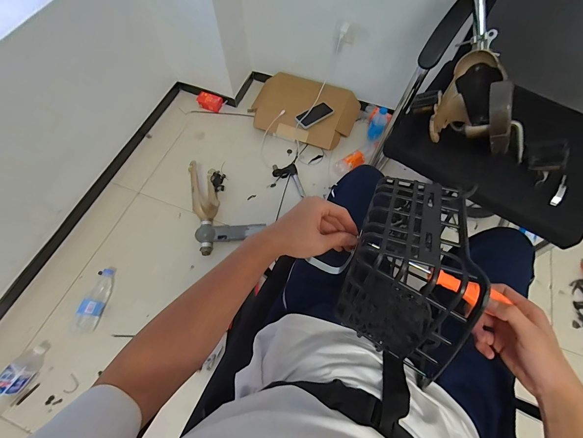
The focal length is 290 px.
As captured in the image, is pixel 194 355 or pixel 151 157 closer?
pixel 194 355

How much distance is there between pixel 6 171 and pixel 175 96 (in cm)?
75.0

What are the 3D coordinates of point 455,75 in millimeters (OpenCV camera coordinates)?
(368, -323, 652)

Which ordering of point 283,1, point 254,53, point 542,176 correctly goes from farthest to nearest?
point 254,53 > point 283,1 > point 542,176

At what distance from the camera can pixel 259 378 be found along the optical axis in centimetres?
40.3

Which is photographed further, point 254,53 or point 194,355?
point 254,53

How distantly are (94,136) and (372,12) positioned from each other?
1174mm

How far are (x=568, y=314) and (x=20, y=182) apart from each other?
1873 mm

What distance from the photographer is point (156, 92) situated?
131.6 centimetres

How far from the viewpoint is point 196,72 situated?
56.78 inches

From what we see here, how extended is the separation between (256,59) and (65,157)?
880mm

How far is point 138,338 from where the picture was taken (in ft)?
1.046

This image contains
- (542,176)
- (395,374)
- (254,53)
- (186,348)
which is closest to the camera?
(186,348)

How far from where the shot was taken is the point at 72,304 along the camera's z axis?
1001 millimetres

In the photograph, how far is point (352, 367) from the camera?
368 millimetres

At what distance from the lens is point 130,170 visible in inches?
48.44

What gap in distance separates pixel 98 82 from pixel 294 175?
811 millimetres

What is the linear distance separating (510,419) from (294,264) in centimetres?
38.0

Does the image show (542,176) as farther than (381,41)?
No

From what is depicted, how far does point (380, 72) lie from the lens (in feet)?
4.097

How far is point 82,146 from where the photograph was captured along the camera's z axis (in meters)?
1.093

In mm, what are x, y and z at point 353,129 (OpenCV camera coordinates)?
(280, -408, 1321)

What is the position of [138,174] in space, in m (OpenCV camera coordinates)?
(-0.643, -0.188, 1.217)
